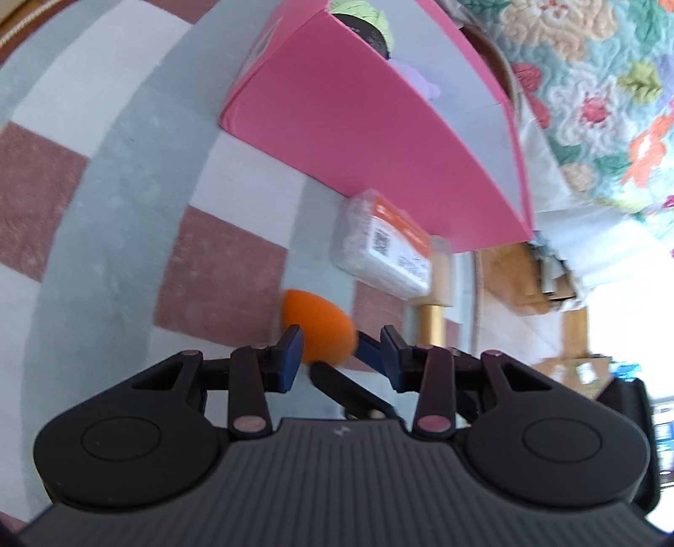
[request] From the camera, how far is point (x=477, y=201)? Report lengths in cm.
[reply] I'd estimate 22.1 centimeters.
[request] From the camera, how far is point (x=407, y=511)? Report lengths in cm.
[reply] I'd estimate 3.9 centimeters.
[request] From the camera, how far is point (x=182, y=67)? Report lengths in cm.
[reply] I'd estimate 16.1 centimeters.
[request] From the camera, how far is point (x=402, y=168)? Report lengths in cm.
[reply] I'd estimate 20.0 centimeters.
